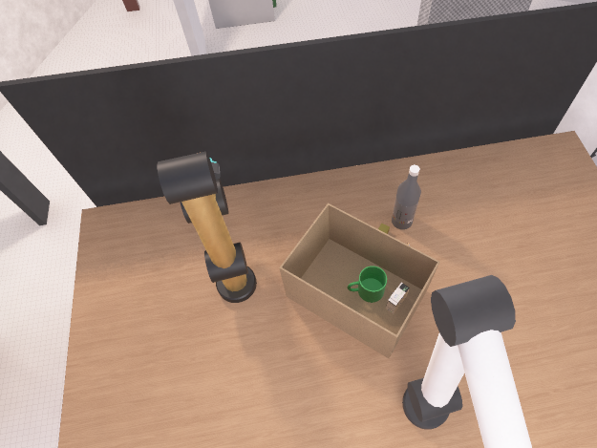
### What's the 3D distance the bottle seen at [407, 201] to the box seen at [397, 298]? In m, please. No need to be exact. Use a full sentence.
Going straight from the bottle seen at [407, 201] to the box seen at [397, 298] covers 0.3 m.

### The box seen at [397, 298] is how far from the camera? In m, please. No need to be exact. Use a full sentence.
Seen from the camera, the box seen at [397, 298] lies at a depth of 1.4 m.

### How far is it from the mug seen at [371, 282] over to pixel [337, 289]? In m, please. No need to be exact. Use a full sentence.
Pixel [337, 289] lies at a distance from the mug seen at [371, 282] of about 0.1 m.

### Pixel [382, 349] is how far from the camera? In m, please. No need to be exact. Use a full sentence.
Looking through the camera, pixel [382, 349] is about 1.3 m away.

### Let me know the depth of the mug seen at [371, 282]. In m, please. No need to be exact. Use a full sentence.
The depth of the mug seen at [371, 282] is 1.5 m.

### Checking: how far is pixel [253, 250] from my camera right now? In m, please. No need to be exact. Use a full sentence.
The distance from the camera to pixel [253, 250] comes out to 1.6 m.

